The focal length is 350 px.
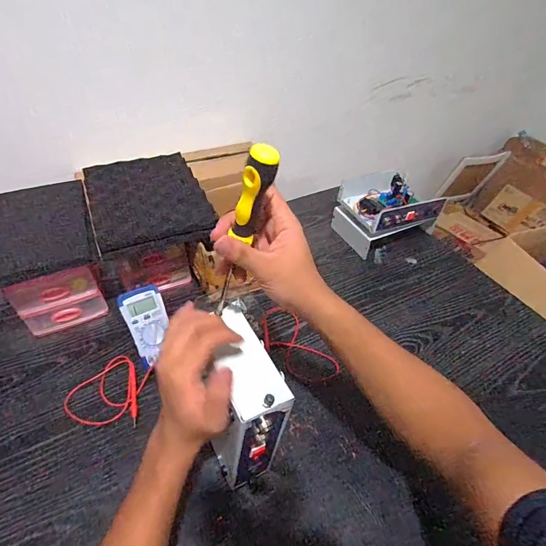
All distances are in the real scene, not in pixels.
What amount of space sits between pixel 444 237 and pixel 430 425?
4.210ft

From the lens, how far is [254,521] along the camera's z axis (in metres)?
0.455

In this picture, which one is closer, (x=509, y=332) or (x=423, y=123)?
(x=509, y=332)

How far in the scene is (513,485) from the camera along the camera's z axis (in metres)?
0.322

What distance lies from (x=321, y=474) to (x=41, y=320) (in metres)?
0.539

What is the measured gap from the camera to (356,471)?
498mm

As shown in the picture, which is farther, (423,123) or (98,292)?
(423,123)

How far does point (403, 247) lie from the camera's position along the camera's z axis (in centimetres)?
82.5

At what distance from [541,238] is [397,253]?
1.808 feet

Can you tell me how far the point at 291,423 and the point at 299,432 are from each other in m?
0.018

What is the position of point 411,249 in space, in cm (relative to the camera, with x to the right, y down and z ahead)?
(32.2, -5.5, 81.7)

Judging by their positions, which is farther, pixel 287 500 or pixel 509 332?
pixel 509 332

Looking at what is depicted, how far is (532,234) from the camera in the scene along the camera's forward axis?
1.050 metres

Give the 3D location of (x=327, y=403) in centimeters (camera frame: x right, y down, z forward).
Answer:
(8.9, 21.1, 57.0)

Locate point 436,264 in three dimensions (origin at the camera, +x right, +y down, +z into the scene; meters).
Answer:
(0.361, -0.019, 0.773)

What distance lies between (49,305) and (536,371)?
0.862m

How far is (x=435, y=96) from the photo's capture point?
1.799m

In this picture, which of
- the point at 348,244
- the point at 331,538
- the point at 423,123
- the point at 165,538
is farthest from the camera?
the point at 423,123

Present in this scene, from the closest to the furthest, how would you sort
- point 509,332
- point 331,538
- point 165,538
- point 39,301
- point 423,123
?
point 165,538
point 331,538
point 39,301
point 509,332
point 423,123

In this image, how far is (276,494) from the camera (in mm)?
474

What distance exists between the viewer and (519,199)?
1488mm

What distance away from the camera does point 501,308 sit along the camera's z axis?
2.213 feet

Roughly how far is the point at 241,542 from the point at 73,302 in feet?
1.537
